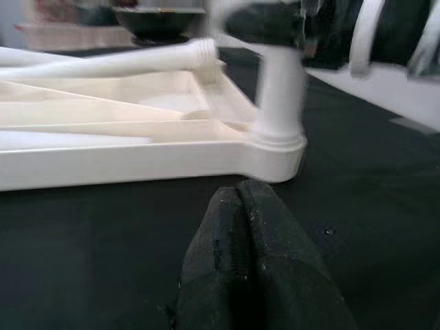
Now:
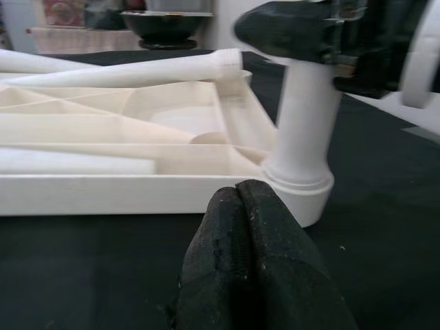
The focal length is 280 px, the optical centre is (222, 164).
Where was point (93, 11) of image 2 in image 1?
[84, 7]
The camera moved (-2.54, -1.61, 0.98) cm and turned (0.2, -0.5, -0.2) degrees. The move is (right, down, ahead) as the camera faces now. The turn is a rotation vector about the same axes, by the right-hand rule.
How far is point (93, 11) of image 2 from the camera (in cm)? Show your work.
In image 1: (84, 7)
Lens distortion: small
Corrected for the turn = (84, 7) rotated by (-0.2, 0.5, 0.2) degrees = (88, 8)
Disparity in x = 88 - 93 = -5 px, too small to triangulate
Depth by eye: about 128.0 cm
